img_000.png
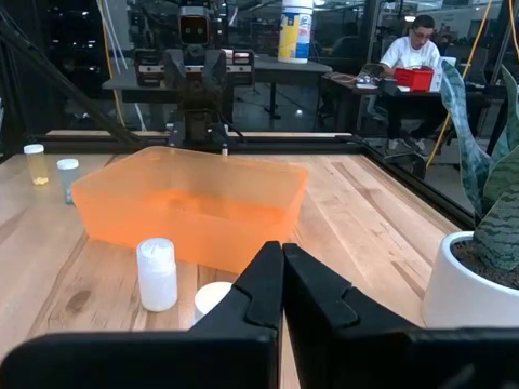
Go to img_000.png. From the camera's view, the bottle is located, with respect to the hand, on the left.
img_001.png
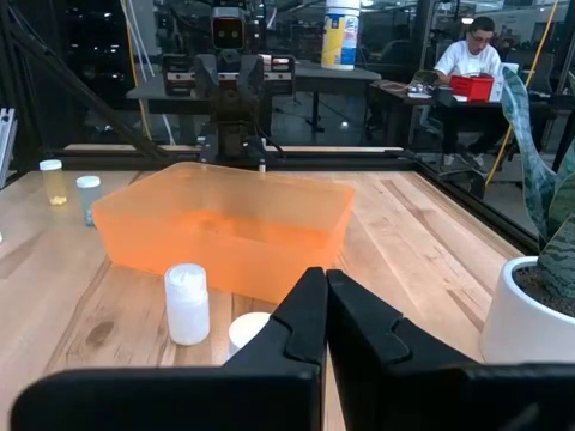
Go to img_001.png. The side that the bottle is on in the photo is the left.
